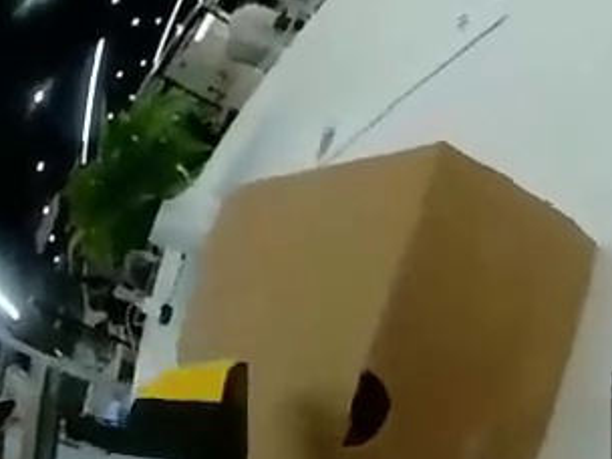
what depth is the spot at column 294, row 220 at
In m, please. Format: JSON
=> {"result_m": 0.197}
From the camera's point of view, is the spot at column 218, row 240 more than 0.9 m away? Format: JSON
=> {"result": false}
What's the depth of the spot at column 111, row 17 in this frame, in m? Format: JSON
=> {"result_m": 4.650}
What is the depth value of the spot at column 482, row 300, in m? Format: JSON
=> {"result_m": 0.114}
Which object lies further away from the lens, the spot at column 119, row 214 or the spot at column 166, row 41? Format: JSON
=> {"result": "spot at column 166, row 41"}
